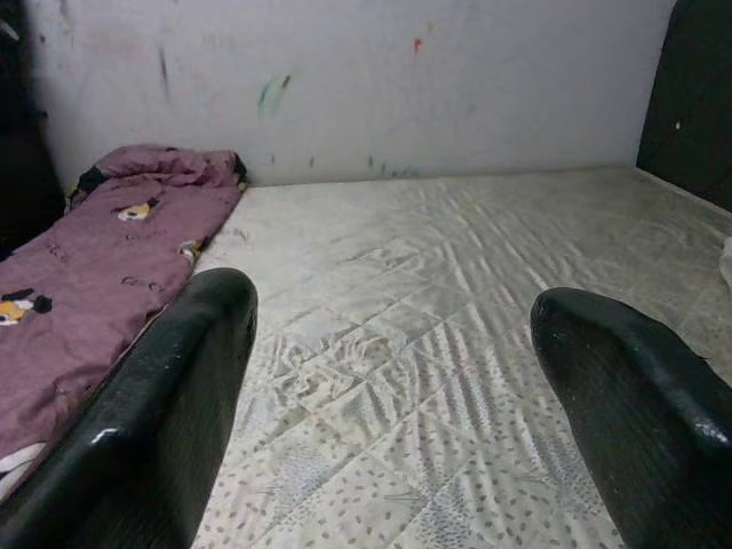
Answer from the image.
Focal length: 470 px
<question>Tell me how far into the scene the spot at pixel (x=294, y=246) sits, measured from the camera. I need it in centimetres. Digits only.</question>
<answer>105.1</answer>
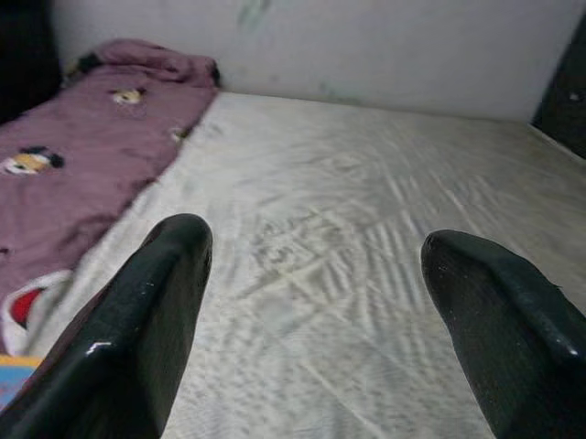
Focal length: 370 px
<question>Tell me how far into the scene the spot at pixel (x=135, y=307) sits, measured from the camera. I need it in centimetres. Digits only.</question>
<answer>6.1</answer>
